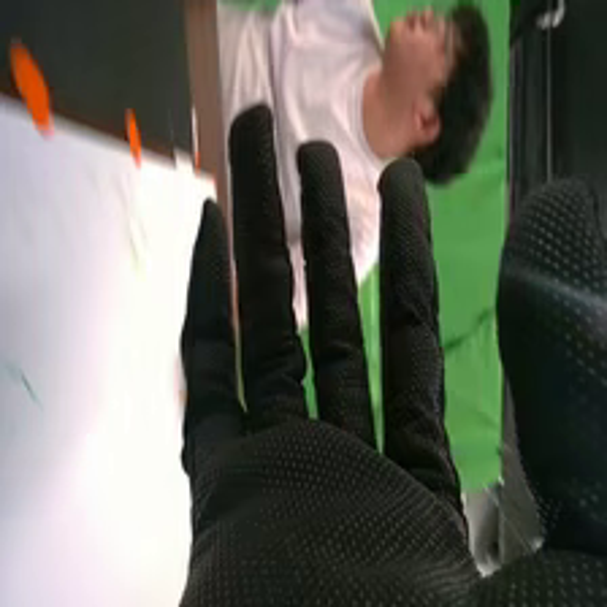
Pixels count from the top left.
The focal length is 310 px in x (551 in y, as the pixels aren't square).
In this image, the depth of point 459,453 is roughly 1.240 metres.
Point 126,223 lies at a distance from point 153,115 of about 0.071 metres.
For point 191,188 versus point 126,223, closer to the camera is point 126,223.
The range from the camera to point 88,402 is 0.173 metres.
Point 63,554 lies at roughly 0.153 metres from the camera.
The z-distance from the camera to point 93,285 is 0.181 metres.
